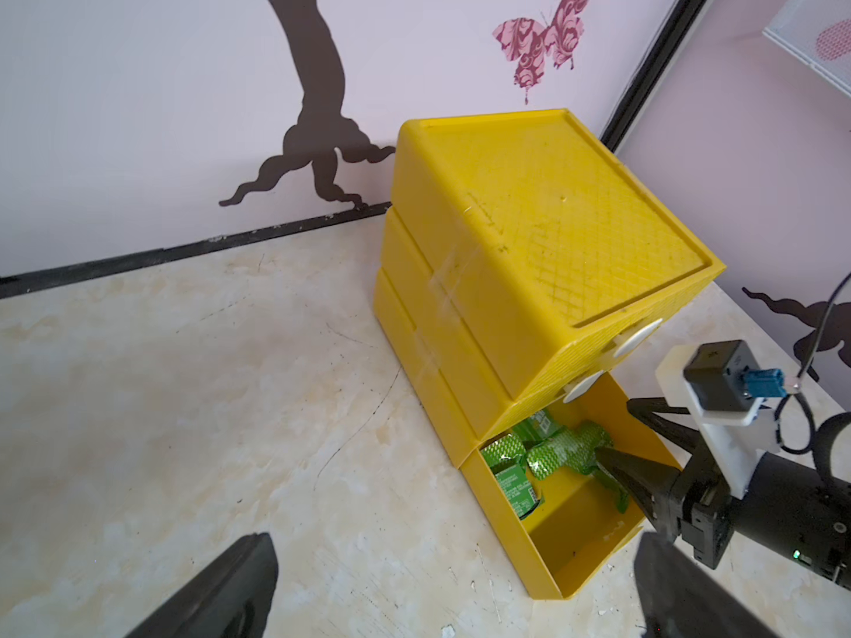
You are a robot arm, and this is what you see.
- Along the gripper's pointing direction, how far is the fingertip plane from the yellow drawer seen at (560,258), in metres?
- Approx. 0.189 metres
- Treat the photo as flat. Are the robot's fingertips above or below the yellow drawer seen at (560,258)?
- Below
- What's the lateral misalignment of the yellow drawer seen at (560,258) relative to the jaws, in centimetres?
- Right by 7.5 centimetres
